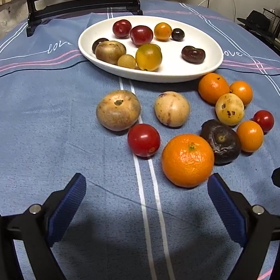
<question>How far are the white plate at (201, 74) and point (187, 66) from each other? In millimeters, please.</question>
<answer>63 mm.</answer>
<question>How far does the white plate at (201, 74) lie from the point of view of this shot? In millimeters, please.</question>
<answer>197 mm.</answer>
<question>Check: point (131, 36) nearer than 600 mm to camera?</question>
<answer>Yes.</answer>
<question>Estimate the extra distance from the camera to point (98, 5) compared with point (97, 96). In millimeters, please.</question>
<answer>187 mm.</answer>
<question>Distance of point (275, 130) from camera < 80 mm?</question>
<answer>No.</answer>
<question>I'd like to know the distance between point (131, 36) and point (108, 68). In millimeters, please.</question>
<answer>113 mm.</answer>
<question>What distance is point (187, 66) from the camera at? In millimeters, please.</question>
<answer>250 mm.</answer>
